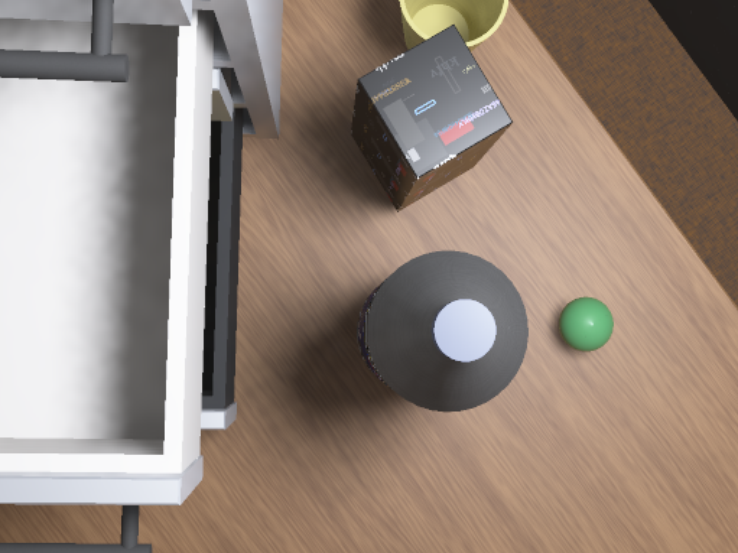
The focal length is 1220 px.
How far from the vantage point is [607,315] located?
0.87 m

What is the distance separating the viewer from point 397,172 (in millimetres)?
771

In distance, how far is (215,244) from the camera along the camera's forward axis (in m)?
0.88

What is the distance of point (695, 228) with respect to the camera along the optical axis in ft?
5.25

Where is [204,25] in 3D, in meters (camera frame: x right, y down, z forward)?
(-0.080, -0.123, 0.599)

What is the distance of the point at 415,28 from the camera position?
2.603ft

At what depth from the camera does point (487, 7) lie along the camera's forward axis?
84.3 centimetres

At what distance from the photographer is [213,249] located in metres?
0.88

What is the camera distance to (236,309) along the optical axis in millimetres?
866

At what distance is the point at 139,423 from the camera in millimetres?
634

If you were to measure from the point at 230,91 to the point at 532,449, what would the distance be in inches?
13.56

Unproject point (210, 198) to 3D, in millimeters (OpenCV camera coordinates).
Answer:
(-113, -56, 876)

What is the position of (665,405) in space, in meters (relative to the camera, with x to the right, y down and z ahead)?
(0.221, 0.096, 0.900)
